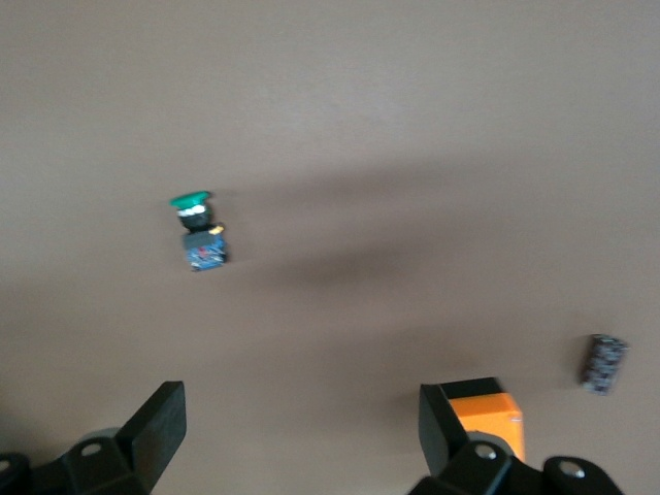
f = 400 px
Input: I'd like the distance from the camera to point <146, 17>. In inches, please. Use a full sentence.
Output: In this image, the depth of point <146, 17> is roughly 14.9 inches.
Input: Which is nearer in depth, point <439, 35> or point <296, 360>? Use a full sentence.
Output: For point <439, 35> versus point <296, 360>, closer to the camera is point <439, 35>.
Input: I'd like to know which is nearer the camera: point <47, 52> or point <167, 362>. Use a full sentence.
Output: Between point <47, 52> and point <167, 362>, the one that comes first in depth is point <47, 52>.
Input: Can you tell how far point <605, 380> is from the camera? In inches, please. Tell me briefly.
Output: The picture puts point <605, 380> at a depth of 17.2 inches.
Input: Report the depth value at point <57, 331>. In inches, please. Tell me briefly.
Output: The camera sees point <57, 331> at a depth of 18.8 inches.
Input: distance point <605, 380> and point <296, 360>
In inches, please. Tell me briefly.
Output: Straight-line distance, point <605, 380> to point <296, 360>: 13.7 inches.
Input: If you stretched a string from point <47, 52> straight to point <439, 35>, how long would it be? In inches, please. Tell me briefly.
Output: The distance from point <47, 52> to point <439, 35> is 15.1 inches.
